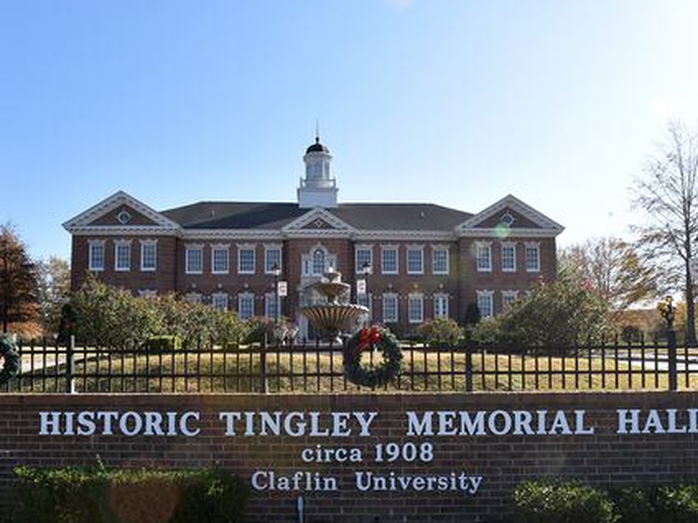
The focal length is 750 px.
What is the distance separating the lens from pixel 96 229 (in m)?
50.8

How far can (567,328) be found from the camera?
1841 centimetres

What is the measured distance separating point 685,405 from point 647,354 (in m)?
13.7

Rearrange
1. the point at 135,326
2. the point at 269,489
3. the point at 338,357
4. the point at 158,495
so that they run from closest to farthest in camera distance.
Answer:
the point at 158,495 < the point at 269,489 < the point at 338,357 < the point at 135,326

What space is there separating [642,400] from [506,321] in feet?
45.3

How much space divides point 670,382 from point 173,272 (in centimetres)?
4627

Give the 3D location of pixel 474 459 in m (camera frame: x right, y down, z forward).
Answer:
(1.24, 1.96, 7.34)

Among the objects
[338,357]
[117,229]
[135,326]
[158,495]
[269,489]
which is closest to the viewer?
[158,495]

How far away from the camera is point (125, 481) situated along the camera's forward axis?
20.8 ft

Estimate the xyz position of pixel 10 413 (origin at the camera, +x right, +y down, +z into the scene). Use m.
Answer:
(-3.42, 1.54, 7.53)

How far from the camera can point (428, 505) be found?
289 inches

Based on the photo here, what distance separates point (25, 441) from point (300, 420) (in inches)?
110

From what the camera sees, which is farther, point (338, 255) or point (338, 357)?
point (338, 255)

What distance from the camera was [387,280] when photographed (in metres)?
53.0

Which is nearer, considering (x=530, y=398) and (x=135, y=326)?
(x=530, y=398)

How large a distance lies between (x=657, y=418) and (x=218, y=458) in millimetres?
4362

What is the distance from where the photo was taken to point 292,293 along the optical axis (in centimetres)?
5139

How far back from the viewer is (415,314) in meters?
53.1

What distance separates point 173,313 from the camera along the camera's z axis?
26409 mm

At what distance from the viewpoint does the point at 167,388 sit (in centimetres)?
1078

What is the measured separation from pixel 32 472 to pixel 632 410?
5.69 metres

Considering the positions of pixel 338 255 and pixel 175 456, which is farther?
pixel 338 255

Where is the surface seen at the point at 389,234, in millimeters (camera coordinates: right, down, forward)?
(2853, -1907, 53147)
